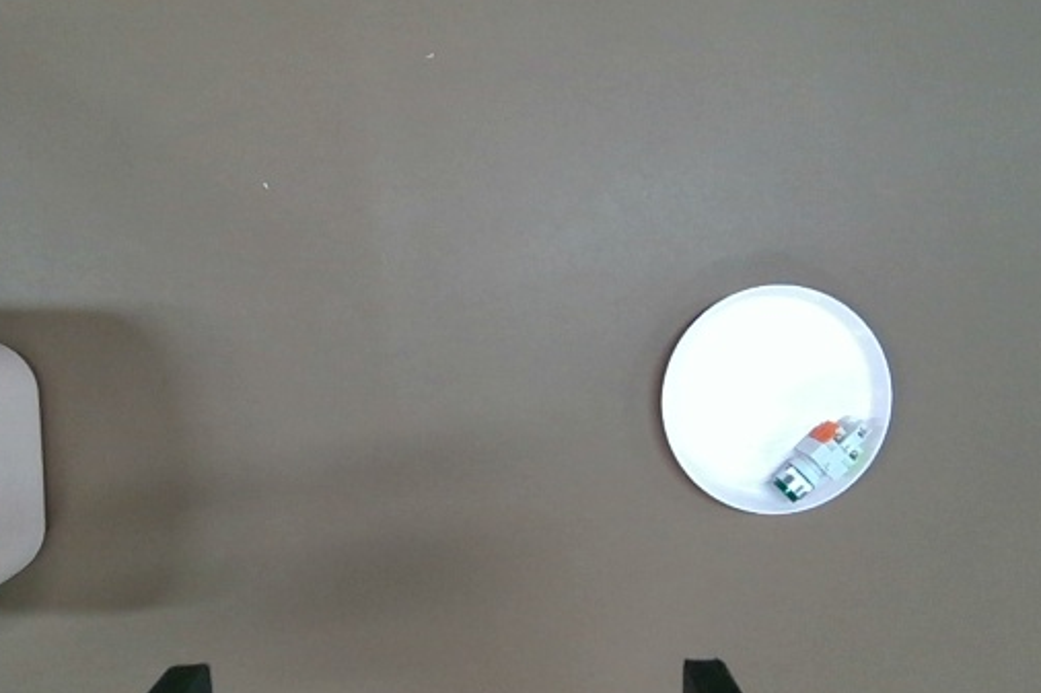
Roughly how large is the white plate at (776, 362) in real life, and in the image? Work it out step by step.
Physical size ≈ 18.2 cm
Edge pixels: (663, 399), (891, 399)
Size in the image = 891 − 663 = 228 px
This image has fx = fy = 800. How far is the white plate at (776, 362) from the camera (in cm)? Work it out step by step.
Distance from the camera = focal length × physical size / size in the image = 800 × 18.2 / 228 = 63.9 cm
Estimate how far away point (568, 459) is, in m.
0.658
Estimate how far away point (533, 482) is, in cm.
66.0
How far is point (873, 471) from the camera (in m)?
0.656
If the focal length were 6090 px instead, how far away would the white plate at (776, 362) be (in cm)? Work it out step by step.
Distance from the camera = focal length × physical size / size in the image = 6090 × 18.2 / 228 = 486.1 cm
